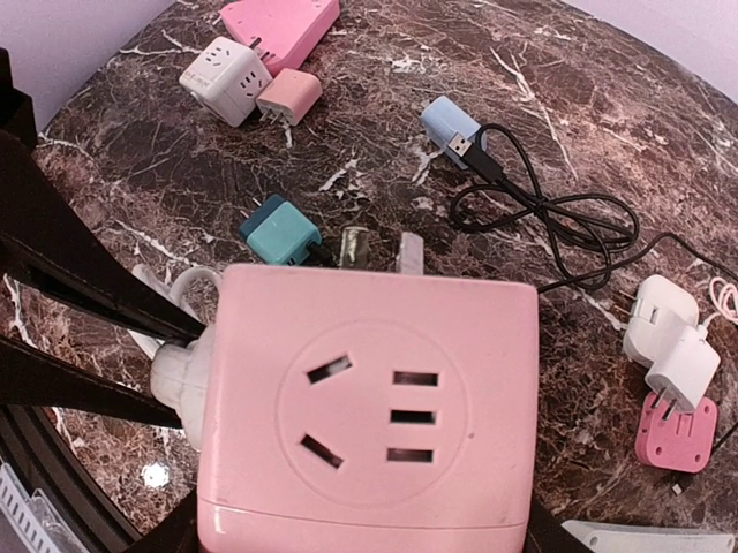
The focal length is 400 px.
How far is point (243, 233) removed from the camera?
26.2cm

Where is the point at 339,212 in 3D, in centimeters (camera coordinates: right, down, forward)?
(-1.4, -4.8, 29.2)

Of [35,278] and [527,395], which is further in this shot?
[35,278]

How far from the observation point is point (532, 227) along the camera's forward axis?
0.27m

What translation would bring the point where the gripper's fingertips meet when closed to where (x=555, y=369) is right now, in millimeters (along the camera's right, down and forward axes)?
(131, 9, 144)

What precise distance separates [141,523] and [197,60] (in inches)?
15.00

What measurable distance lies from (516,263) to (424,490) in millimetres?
235

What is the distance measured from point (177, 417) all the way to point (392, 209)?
22.7cm

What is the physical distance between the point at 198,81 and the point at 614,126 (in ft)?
1.23

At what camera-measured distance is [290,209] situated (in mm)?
266

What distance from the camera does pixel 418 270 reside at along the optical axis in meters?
0.09

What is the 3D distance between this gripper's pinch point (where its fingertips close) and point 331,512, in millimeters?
41

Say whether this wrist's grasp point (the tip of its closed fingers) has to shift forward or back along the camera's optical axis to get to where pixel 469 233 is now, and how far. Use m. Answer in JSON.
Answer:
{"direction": "forward", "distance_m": 0.182}

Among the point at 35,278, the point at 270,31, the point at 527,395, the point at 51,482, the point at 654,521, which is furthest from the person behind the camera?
the point at 270,31

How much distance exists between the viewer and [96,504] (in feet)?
0.76

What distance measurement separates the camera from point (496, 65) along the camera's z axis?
332mm

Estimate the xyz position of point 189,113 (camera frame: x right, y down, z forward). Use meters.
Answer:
(-0.170, -0.165, 0.350)

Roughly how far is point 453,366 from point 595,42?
0.47m

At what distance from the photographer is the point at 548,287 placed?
248mm

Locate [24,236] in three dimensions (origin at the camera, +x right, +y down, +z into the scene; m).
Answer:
(-0.069, -0.008, 0.061)

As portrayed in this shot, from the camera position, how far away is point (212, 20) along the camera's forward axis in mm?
412

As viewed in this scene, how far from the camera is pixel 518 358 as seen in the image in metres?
0.06

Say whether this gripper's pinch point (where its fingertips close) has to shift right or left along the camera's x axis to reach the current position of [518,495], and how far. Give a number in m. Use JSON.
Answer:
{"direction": "right", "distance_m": 0.026}

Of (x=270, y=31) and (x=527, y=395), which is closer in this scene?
(x=527, y=395)

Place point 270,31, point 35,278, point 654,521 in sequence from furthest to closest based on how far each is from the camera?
point 270,31 > point 654,521 > point 35,278

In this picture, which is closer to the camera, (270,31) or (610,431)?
(610,431)

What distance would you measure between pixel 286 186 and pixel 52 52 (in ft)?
1.45
